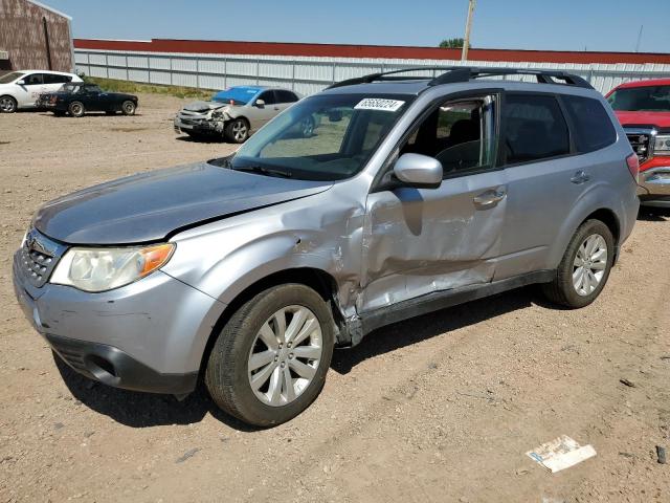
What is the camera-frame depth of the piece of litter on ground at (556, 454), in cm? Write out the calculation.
Edge pixels: (526, 453), (596, 454)
True size across the line of sight ≈ 36.9 cm
Size in pixels = √((596 - 526)² + (454 - 453)²) = 70 px
Focal length ≈ 570 px
Depth = focal length × true size / size in pixels = 570 × 36.9 / 70 = 300.5 cm
